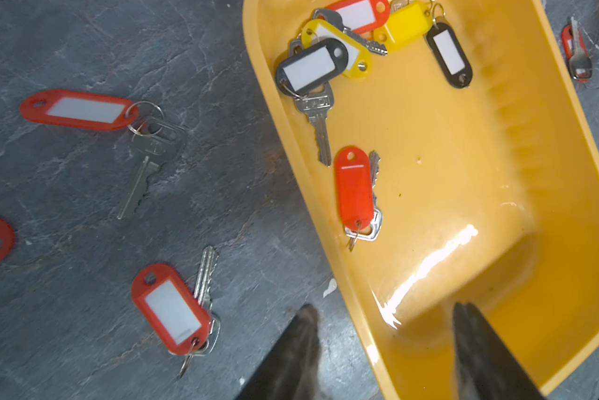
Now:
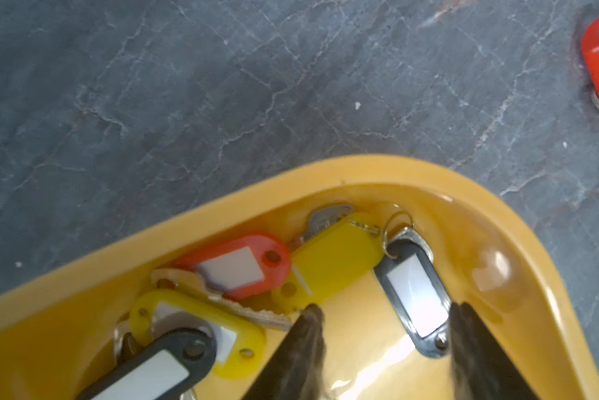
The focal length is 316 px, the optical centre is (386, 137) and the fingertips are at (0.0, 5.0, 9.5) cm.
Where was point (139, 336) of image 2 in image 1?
[305, 45]
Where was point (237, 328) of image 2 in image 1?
[358, 49]
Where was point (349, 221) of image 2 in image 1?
[414, 4]
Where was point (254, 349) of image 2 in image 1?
[366, 65]
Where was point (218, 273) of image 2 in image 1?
[348, 18]
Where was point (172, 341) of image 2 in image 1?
[327, 43]
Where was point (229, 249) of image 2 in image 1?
[356, 1]
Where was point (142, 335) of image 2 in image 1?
[307, 44]
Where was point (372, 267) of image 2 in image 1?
[424, 35]
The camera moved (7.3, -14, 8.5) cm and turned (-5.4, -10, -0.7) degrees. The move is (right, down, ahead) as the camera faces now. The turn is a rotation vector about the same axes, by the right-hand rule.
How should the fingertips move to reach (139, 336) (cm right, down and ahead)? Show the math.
Same point in image 1: (305, 45)
Lens distortion: small
Without the rotation = (305, 45) rotated by (5.4, 10, 0.7) degrees = (361, 14)
Parallax in y = 14 - 336 = -322 px
Pixels from centre = 14 - 137 = -123 px
Depth = (focal length · move down - pixels from centre · move ahead) / parallax = (316 · (-14) - (-123) · 8.5) / (-322) = (-4424 - (-1045.5)) / (-322) = -3378.5 / (-322) = 10.5 cm
Right of the camera ≈ -8.2 cm
Down from the camera ≈ 6.2 cm
From the fingertips = (right, down, depth) - fingertips = (-8.2, 6.2, 10.5) - (0.0, 5.0, 9.5) = (-8.2, 1.2, 1.0) cm
Between the fingers? no
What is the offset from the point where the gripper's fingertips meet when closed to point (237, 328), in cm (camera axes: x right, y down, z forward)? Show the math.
Same point in image 1: (358, 49)
Lens distortion: small
Without the rotation = (358, 49) rotated by (5.4, 10, 0.7) degrees = (415, 16)
Parallax in y = 16 - 328 = -312 px
Pixels from centre = 16 - 137 = -121 px
Depth = (focal length · move down - pixels from centre · move ahead) / parallax = (316 · (-14) - (-121) · 8.5) / (-312) = (-4424 - (-1028.5)) / (-312) = -3395.5 / (-312) = 10.9 cm
Right of the camera ≈ -5.2 cm
Down from the camera ≈ 6.2 cm
From the fingertips = (right, down, depth) - fingertips = (-5.2, 6.2, 10.9) - (0.0, 5.0, 9.5) = (-5.2, 1.2, 1.4) cm
Between the fingers? no
